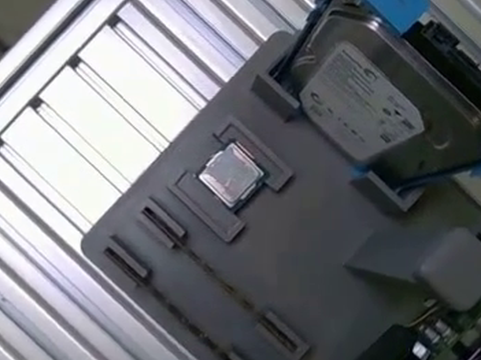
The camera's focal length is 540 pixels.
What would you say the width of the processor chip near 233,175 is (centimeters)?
~3 centimeters
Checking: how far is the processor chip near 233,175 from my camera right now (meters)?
~0.36 meters
